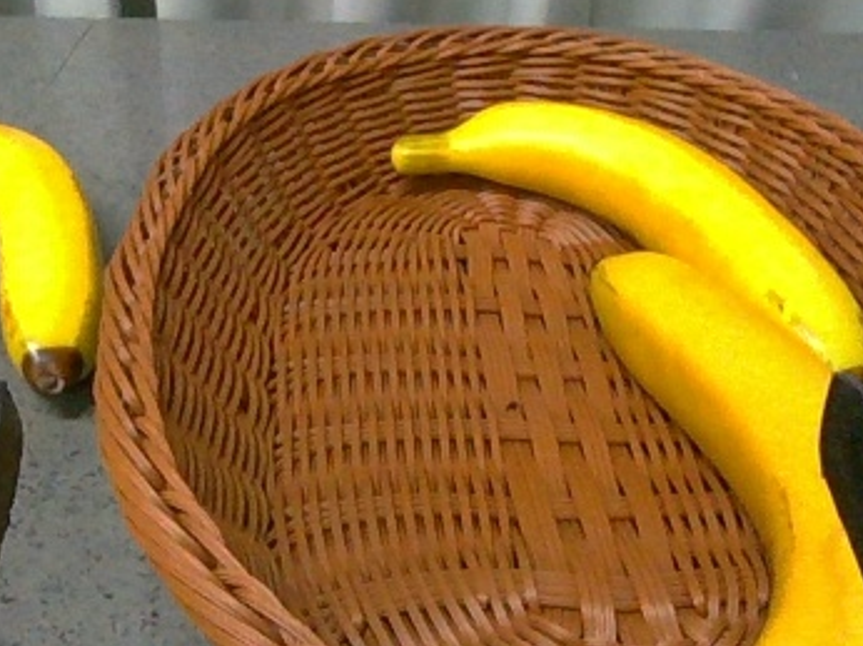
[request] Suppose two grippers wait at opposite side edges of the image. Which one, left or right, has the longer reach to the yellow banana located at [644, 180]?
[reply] Left.
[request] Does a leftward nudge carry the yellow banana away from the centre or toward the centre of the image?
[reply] Toward the centre.
